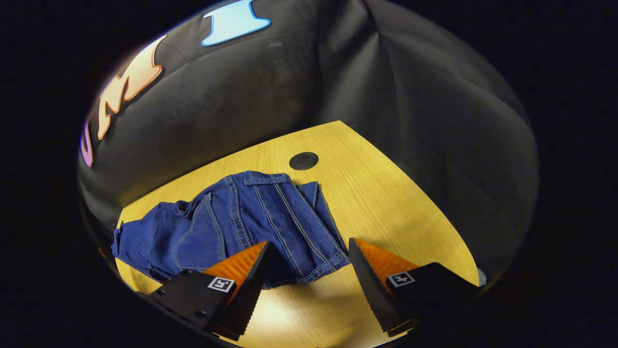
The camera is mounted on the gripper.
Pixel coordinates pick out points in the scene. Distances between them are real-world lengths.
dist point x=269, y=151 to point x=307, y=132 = 0.12 m
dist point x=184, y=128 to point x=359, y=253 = 0.44 m
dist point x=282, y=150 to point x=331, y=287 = 0.30 m
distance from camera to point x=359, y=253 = 0.11 m
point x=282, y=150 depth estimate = 0.33 m
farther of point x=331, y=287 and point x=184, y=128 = Point x=184, y=128
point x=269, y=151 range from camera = 0.34 m
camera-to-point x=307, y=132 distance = 0.38 m
